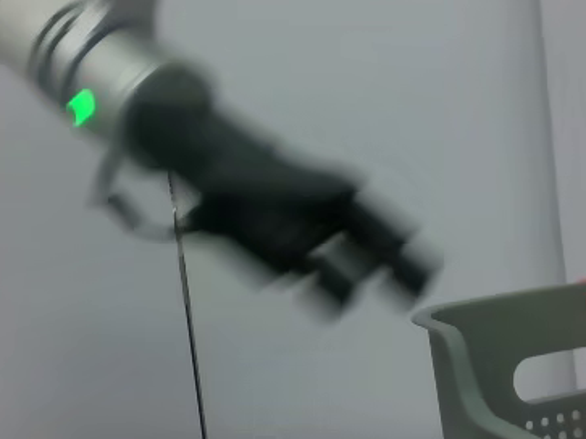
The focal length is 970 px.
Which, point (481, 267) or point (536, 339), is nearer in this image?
point (536, 339)

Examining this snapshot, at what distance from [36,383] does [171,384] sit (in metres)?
0.120

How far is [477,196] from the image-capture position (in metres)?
0.935

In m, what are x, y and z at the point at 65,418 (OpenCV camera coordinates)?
(-0.201, 0.176, 0.857)

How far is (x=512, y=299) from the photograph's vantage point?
55.9 centimetres

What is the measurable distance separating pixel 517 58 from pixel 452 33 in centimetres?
6.8

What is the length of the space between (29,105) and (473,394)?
51.6cm

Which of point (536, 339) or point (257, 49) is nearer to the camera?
point (536, 339)

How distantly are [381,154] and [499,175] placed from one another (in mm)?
118

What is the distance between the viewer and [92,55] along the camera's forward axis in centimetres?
53.4

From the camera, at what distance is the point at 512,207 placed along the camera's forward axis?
0.943m

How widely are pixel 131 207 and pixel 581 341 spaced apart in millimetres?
427

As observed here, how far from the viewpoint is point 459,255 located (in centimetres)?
93.6

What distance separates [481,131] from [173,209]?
11.79 inches

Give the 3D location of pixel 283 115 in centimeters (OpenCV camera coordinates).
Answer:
(-0.9, -9.5, 88.7)

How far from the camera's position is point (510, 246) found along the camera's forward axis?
0.947 m

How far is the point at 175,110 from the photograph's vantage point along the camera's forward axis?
0.521 metres

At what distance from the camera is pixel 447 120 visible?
92.2 centimetres

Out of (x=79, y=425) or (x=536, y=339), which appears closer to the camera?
(x=536, y=339)

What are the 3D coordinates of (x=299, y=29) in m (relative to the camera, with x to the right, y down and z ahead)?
(0.006, -0.171, 0.883)

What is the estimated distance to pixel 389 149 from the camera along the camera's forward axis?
912 millimetres
